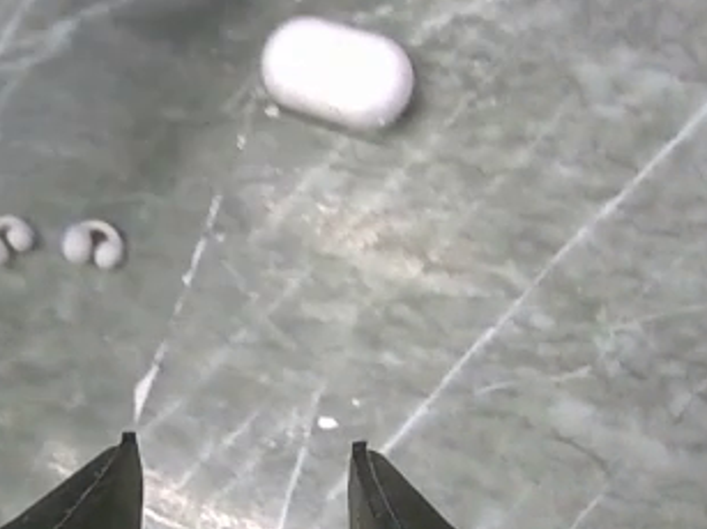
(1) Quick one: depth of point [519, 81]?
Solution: The camera is 396 millimetres from point [519, 81].
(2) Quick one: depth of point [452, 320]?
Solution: The camera is 383 millimetres from point [452, 320].
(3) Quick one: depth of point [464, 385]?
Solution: The camera is 377 millimetres from point [464, 385].
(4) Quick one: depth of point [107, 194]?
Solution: The camera is 428 millimetres from point [107, 194].
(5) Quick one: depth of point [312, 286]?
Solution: The camera is 398 millimetres from point [312, 286].
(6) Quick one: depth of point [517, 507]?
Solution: The camera is 363 millimetres from point [517, 507].
